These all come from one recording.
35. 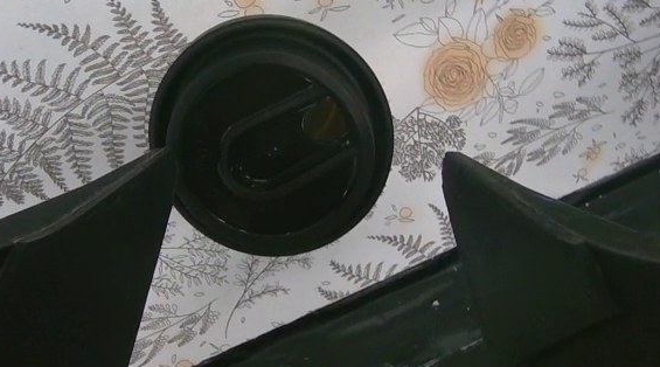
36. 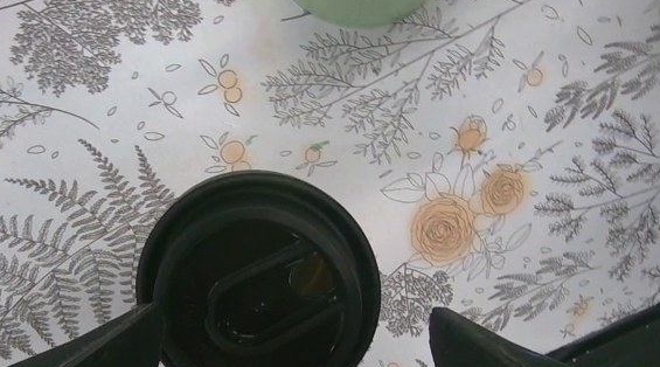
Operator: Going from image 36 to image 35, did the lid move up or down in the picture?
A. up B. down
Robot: A. up
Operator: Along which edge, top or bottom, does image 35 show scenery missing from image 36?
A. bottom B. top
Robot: A. bottom
